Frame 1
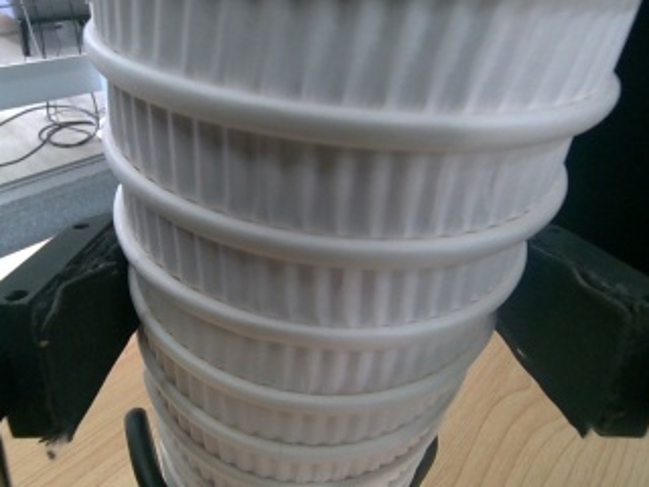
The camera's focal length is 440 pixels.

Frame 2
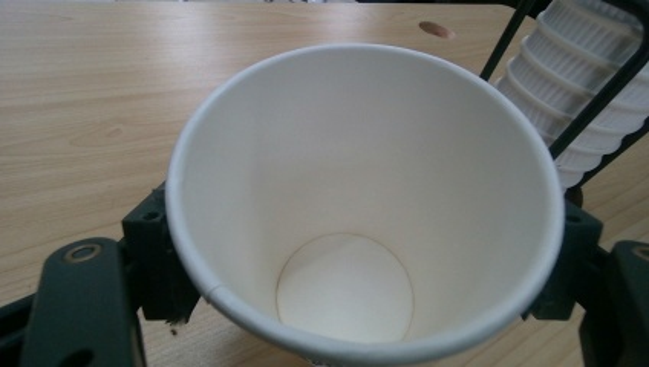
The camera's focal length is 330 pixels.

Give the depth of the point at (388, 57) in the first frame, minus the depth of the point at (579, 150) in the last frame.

-144 mm

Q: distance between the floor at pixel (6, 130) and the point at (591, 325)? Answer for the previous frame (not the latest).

2332 mm

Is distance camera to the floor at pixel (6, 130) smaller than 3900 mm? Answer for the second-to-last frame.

yes

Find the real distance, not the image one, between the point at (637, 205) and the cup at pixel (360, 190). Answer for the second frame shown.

268 mm

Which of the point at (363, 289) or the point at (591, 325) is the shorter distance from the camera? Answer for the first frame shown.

the point at (363, 289)

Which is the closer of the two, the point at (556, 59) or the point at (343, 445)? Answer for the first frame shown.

the point at (556, 59)

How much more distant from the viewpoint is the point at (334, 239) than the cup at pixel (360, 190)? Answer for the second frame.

24 mm

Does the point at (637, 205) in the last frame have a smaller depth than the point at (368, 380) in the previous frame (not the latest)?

no

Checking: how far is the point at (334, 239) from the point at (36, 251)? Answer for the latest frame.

135 mm

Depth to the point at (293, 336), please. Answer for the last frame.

50 mm

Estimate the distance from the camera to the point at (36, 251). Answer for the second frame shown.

149 mm

